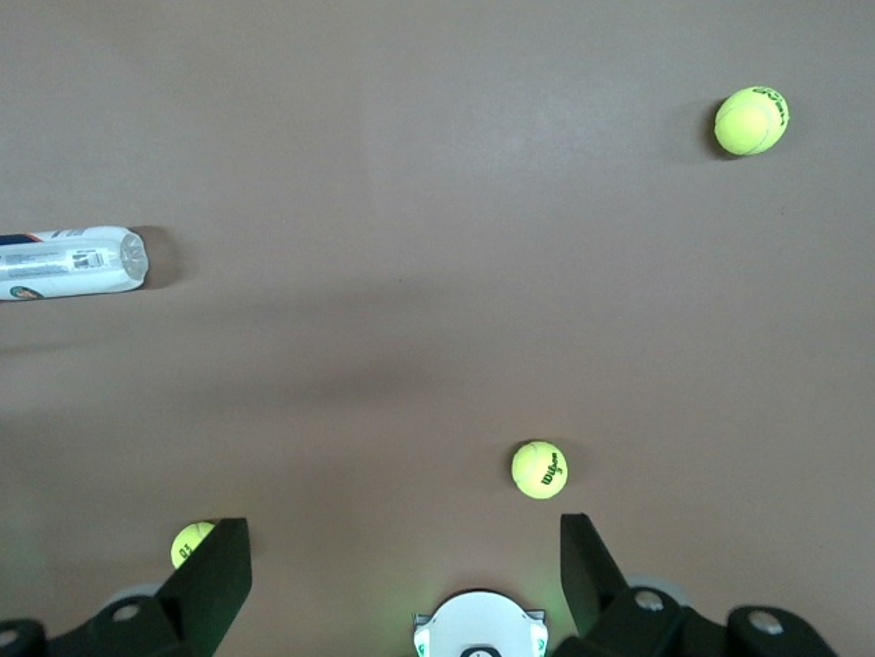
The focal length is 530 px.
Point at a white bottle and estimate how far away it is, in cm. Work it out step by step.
Position in the image: (101, 259)
Edges: (70, 230), (75, 294)
Size in the image = √((75 − 70)² + (294 − 230)²) = 64 px
Actual size ≈ 7.1 cm
Depth = focal length × actual size / size in the image = 530 × 7.1 / 64 = 58.8 cm
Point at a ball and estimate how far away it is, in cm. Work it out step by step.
Position in the image: (752, 119)
Edges: (729, 97), (774, 143)
Size in the image = √((774 − 729)² + (143 − 97)²) = 64 px
Actual size ≈ 6.6 cm
Depth = focal length × actual size / size in the image = 530 × 6.6 / 64 = 54.7 cm
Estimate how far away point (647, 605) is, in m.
0.10
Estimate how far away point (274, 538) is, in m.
0.74
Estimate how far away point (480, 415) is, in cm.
68.0
